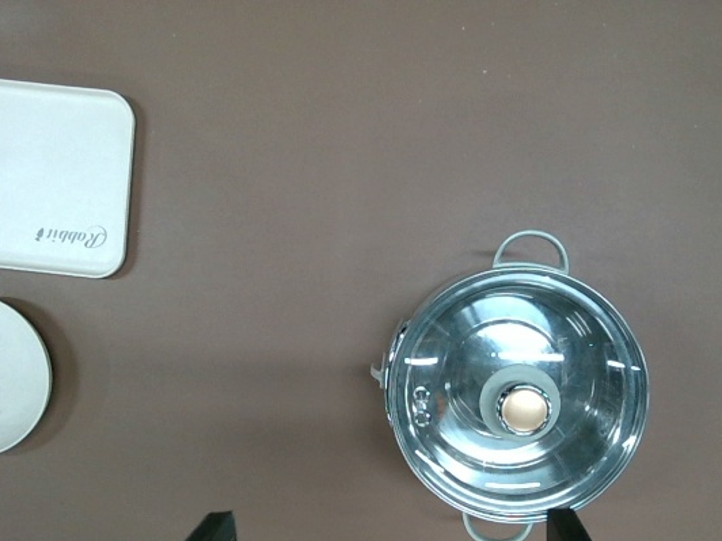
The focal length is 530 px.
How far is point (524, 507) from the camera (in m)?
0.51
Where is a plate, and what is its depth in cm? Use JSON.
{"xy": [21, 373], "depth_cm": 63.6}
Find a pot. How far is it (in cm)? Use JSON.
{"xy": [512, 378], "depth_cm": 45.1}
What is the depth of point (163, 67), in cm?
61.4
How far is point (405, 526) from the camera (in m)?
0.64
